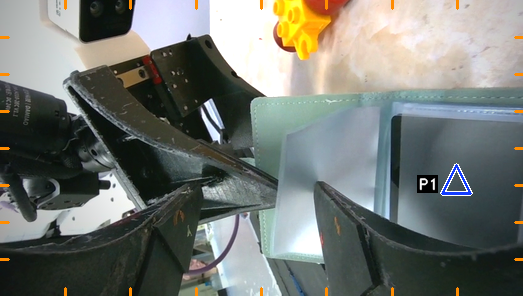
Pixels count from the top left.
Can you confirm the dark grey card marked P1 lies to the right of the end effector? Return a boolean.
True
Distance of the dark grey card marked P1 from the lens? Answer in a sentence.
In this image, the depth of the dark grey card marked P1 is roughly 108 millimetres.
